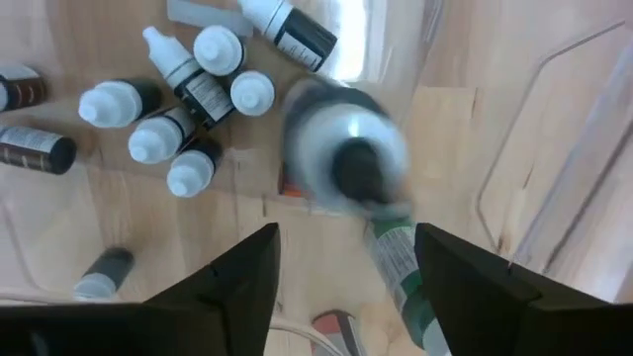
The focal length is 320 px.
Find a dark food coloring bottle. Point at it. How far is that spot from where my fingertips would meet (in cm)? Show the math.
Where the fingertips would meet: pixel (348, 234), depth ≈ 10.9 cm
Dark food coloring bottle: pixel (199, 90), depth ≈ 13.8 cm
Ahead = object depth − fingertip depth = 13.8 − 10.9 = 2.9 cm
Right of the fingertips ≈ -6.2 cm
Down from the fingertips ≈ -5.7 cm
Total distance = √(ahead² + right² + down²) = √(2.9² + (-6.2)² + (-5.7)²) = 8.9 cm
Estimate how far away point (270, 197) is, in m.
0.189
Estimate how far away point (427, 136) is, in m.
0.188
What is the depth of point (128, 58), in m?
0.153
